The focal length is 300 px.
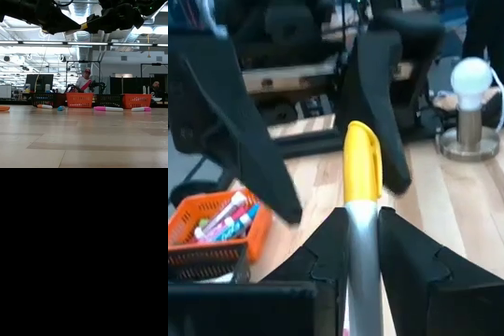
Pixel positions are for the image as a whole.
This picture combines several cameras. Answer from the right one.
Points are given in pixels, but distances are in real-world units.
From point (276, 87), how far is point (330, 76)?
29 millimetres

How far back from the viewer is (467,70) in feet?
1.451

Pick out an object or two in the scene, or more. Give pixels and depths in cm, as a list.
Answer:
- yellow cap (360, 200): 10.6 cm

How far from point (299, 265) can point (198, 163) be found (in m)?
2.921

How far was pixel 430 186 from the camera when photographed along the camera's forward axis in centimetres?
46.5

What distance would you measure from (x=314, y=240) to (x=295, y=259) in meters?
0.011

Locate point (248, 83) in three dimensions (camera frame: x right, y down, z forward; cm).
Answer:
(-4.5, -4.4, 15.8)

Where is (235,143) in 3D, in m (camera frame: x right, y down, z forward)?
(-0.037, -0.009, 0.111)

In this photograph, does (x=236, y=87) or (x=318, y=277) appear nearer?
(x=318, y=277)

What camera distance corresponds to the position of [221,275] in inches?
15.87

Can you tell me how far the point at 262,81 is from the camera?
0.520ft

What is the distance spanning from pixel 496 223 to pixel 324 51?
0.330m

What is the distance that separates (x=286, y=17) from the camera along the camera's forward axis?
0.141m

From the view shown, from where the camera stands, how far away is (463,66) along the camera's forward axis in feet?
1.465

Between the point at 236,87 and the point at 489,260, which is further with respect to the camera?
the point at 489,260

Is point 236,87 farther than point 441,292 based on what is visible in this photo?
Yes

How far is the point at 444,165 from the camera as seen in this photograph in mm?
500

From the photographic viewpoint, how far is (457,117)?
498mm
